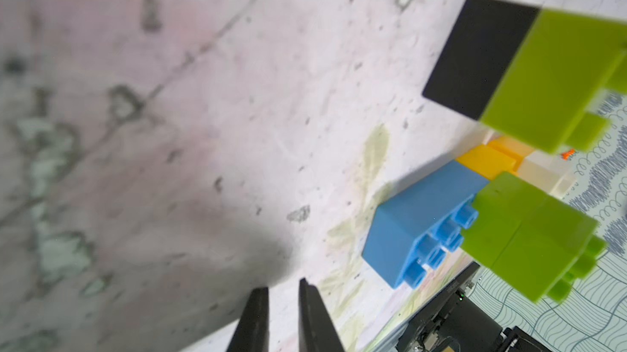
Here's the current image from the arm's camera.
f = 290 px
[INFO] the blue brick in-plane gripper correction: Right by 5.5 centimeters and up by 1.0 centimeters
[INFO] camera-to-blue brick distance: 11.5 centimeters
